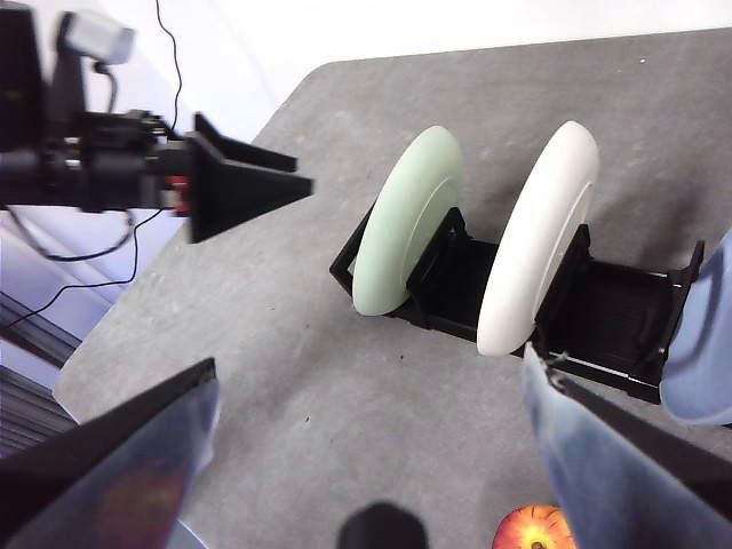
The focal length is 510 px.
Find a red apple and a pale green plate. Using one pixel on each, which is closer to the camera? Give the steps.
Red apple: at (532, 526), depth ≈ 35.2 cm
Pale green plate: at (418, 195), depth ≈ 42.9 cm
Comparison: 35.2 < 42.9
Answer: red apple
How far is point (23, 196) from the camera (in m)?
0.311
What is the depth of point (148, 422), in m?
0.095
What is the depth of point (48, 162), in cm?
30.6
